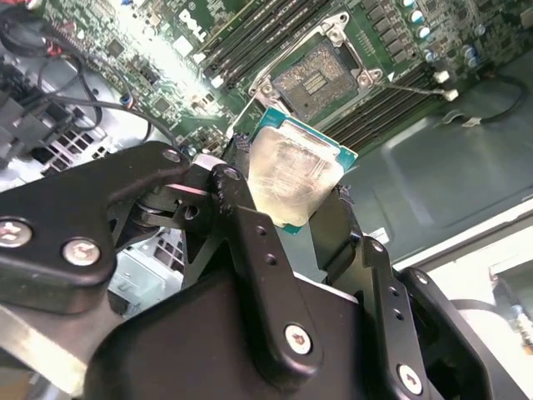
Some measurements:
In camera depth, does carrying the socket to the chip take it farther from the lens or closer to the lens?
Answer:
closer
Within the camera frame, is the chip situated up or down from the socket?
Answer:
down
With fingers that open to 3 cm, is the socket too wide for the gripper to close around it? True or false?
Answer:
true
